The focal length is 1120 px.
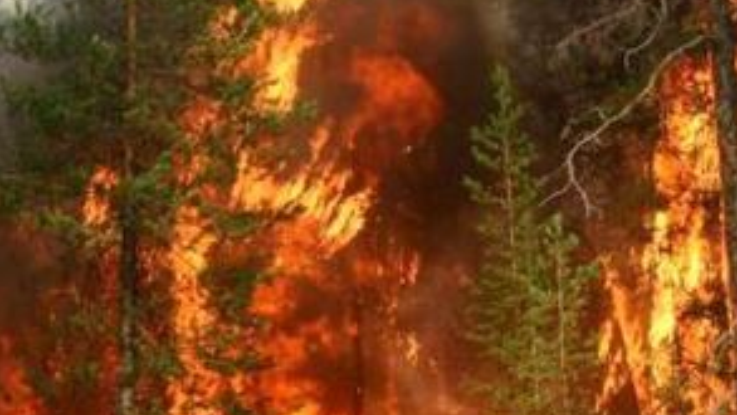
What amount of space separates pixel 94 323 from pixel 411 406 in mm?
13186

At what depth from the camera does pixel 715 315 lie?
66.5 ft

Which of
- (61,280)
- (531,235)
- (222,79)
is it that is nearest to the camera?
(222,79)

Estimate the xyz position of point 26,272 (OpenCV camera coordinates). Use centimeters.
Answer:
(-940, 179, 3109)

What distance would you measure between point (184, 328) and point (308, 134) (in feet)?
25.8

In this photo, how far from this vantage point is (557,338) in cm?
2405

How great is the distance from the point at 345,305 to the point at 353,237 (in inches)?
75.7

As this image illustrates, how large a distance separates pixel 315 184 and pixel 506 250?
8154 millimetres

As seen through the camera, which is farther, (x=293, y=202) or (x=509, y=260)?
(x=293, y=202)

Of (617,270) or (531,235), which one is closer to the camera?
(531,235)

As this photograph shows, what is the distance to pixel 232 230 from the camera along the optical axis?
19.4 metres

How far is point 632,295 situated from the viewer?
3014 centimetres

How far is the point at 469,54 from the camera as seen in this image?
34.7m

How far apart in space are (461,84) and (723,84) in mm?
16376

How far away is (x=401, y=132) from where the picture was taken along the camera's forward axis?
1302 inches

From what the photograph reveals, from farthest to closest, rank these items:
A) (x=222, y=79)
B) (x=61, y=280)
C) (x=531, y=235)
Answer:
(x=61, y=280), (x=531, y=235), (x=222, y=79)

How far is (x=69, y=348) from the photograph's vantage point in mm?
21048

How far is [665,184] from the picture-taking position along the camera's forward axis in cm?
2550

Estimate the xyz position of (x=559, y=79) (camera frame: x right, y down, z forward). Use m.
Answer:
(5.76, -3.87, 33.42)

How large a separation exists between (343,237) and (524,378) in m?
9.27

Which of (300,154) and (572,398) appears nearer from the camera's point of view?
(572,398)

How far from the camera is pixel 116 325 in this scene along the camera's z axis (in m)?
19.7

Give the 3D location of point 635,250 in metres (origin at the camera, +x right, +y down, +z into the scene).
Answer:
(7.39, 1.18, 30.80)
